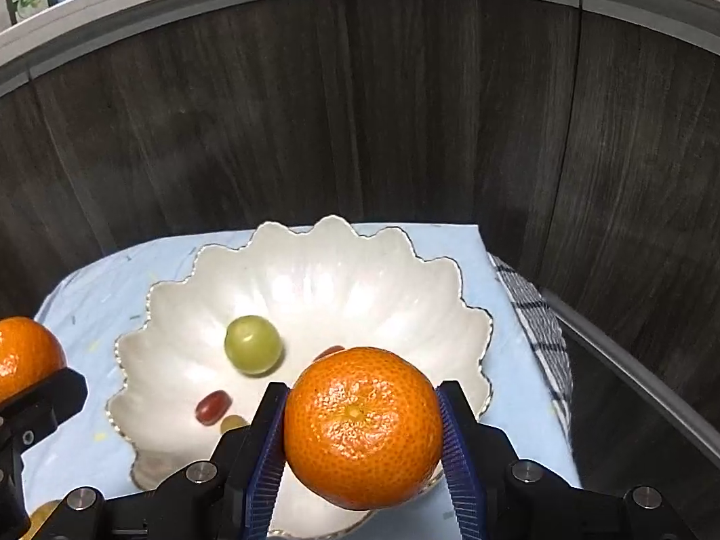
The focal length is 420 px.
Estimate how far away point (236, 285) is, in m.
0.380
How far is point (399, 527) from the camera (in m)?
0.244
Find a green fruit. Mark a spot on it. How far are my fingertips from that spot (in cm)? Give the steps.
Where the fingertips would meet: pixel (366, 397), depth ≈ 12.9 cm
Green fruit: pixel (252, 340), depth ≈ 31.7 cm
Ahead = object depth - fingertip depth = 31.7 - 12.9 = 18.8 cm
Right of the fingertips ≈ -8.7 cm
Down from the fingertips ≈ 0.9 cm
Total distance = sqrt(ahead^2 + right^2 + down^2) = sqrt(18.8^2 + (-8.7)^2 + 0.9^2) = 20.7 cm
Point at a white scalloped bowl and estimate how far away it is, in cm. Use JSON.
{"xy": [327, 285], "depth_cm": 38.6}
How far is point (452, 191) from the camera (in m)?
0.521
